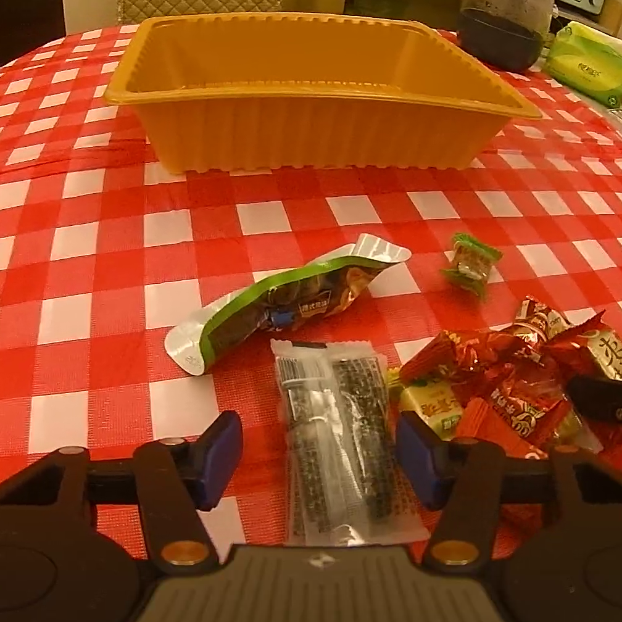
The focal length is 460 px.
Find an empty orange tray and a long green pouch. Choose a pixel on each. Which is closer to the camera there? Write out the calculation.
Empty orange tray: pixel (307, 98), depth ≈ 24.2 cm
Long green pouch: pixel (284, 303), depth ≈ 19.2 cm
Depths: 19.2 < 24.2
Closer to the camera: long green pouch
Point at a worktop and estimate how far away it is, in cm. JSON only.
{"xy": [23, 263], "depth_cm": 22.1}
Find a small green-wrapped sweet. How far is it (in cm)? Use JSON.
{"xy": [469, 263], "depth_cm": 24.1}
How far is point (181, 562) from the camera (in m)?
0.058
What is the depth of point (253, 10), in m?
1.019
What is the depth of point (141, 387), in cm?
18.5
